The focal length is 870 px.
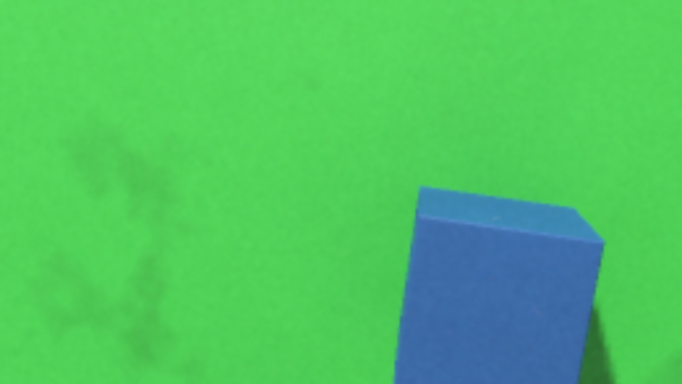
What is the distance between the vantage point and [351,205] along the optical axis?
0.587ft

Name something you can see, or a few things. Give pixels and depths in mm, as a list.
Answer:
- cube (497,301): 147 mm

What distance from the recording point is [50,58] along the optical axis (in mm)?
180

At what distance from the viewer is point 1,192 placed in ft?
0.609

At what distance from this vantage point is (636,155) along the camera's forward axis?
0.563ft

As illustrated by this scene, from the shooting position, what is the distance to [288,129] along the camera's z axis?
17.8 cm

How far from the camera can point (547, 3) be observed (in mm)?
169

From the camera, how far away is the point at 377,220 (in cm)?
17.9
